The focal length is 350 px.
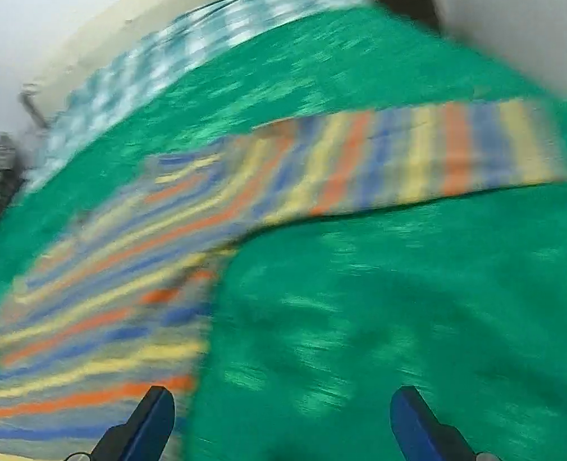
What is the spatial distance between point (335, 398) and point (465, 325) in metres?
0.07

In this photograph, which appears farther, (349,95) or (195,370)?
(349,95)

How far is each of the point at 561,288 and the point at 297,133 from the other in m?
0.26

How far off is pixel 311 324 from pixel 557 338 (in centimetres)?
13.2

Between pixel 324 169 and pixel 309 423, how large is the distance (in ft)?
0.63

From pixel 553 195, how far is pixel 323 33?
2.057ft

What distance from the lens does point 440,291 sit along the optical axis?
0.16m

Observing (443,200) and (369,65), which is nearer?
(443,200)

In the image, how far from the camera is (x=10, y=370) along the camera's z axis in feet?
1.01

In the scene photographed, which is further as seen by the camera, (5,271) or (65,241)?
(5,271)

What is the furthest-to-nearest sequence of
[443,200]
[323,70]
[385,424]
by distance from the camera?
[323,70] > [443,200] > [385,424]

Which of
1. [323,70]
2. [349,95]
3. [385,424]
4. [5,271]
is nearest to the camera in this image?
[385,424]

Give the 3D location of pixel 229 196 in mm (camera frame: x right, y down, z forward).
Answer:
(-48, -31, 311)

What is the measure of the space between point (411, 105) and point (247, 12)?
3.904 ft

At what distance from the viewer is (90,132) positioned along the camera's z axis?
4.230ft

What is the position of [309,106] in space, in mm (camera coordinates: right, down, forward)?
(29, -142, 375)

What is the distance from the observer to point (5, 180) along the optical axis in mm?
1851

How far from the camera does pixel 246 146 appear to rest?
353mm

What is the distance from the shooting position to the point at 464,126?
24.7 cm

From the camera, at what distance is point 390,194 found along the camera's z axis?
0.23 m

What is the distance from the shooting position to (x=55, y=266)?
1.404ft

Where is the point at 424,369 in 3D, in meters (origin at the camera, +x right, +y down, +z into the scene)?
(0.066, 0.062, 0.141)

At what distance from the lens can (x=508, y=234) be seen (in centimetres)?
16.9
